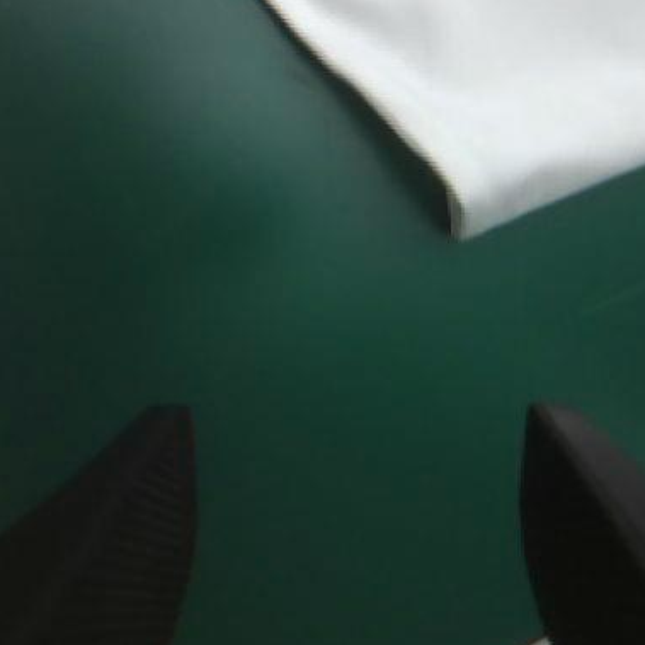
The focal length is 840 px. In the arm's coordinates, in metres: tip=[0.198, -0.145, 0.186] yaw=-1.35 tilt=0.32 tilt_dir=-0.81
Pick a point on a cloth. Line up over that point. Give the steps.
Cloth: at (552, 33)
Where the gripper would land: (247, 286)
Gap right in the image ≈ 0.087 m
Gap up in the image ≈ 0.063 m
Image right, in the arm's axes = (cos(yaw), sin(yaw)) = (cos(-1.35), sin(-1.35)) = (0.219, -0.976)
Image up, in the arm's axes = (-sin(yaw), cos(yaw)) = (0.976, 0.219)
Move = gap right × image right + gap up × image up = 0.087 × (0.219, -0.976) + 0.063 × (0.976, 0.219) = (0.081, -0.071) m
Target = tip + move = (0.198, -0.145) + (0.081, -0.071) = (0.279, -0.216) m
Distance to move = √(0.081² + (-0.071)²) = 0.108 m
Lined up before moving (within 0.02 m)? 0.108 ≥ 0.02, so no
